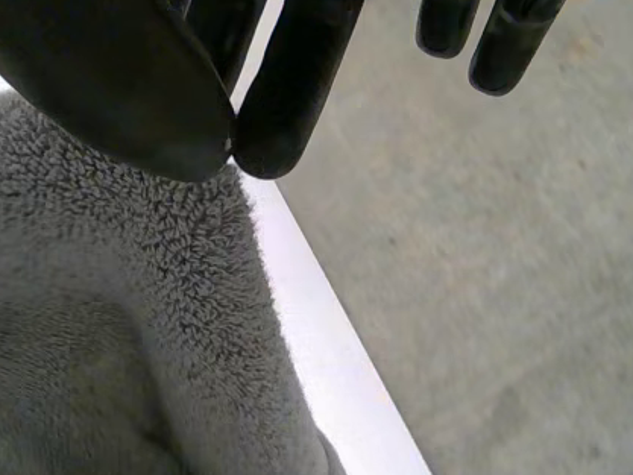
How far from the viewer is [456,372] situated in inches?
26.62

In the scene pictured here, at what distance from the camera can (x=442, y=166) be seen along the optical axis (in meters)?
0.756

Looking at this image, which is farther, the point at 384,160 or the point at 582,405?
the point at 384,160

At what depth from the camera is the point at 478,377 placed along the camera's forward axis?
0.662 metres

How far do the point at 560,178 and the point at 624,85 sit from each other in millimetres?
115

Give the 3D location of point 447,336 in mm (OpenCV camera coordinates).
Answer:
(145, 111, 693)

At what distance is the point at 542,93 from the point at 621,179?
0.138 meters

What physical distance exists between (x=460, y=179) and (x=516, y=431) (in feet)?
0.947

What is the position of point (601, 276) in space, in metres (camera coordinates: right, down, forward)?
(0.281, 0.039, 0.621)

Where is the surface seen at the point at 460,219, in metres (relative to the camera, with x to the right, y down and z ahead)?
(0.168, -0.022, 0.722)

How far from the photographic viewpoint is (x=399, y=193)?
0.780m

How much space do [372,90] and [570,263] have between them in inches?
14.32

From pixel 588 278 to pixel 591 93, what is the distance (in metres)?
0.206

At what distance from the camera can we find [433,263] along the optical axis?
72.7 centimetres

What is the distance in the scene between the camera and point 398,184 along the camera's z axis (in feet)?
2.577

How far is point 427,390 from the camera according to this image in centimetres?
68.8

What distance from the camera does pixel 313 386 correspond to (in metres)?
0.609

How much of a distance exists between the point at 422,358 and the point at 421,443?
92mm

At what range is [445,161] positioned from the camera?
755 millimetres

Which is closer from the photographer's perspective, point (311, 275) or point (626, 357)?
point (626, 357)
